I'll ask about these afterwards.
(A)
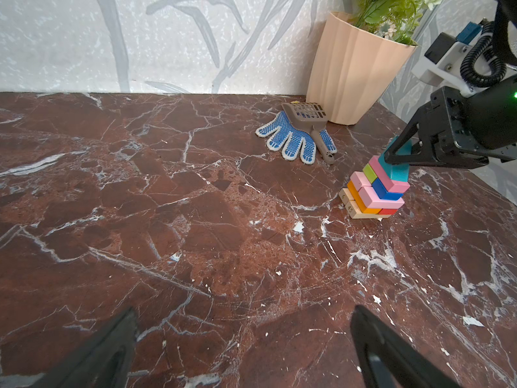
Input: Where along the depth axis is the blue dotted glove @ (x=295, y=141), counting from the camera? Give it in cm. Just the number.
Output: 45.0
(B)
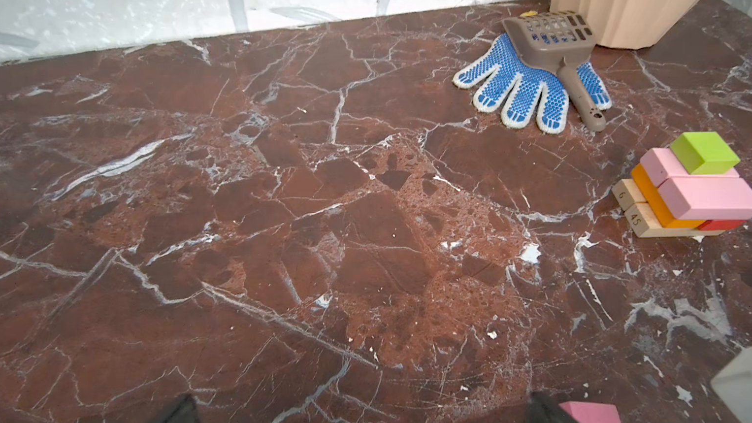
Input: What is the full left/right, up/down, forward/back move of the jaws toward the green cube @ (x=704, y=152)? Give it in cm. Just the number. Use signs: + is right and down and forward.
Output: [27.4, -1.7, 19.0]
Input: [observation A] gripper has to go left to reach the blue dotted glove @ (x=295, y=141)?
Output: No.
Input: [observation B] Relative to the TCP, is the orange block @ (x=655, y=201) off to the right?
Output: Yes.
